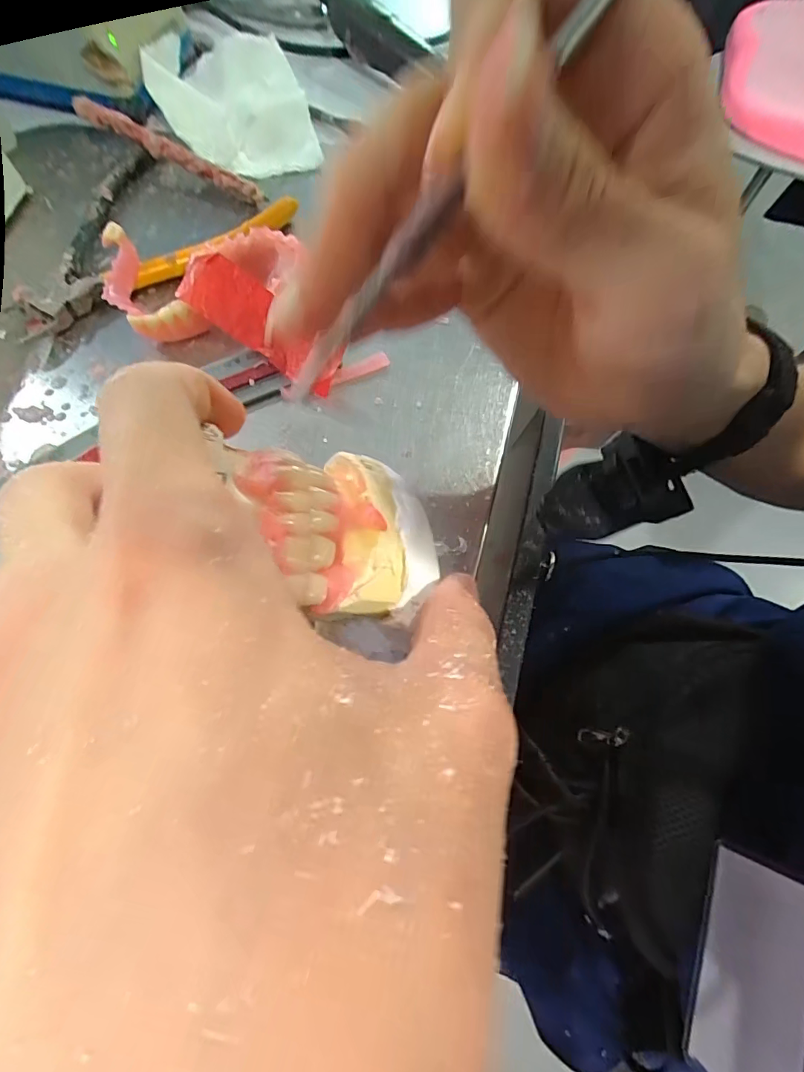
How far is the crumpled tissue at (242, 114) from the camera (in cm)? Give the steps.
Edge pixels: (148, 93), (305, 93)
Real size ~ 9.4 cm
Size in the image = 305 - 148 = 157 px
Focal length ~ 480 px
Depth = focal length * real size / size in the image = 480 * 9.4 / 157 = 28.7 cm
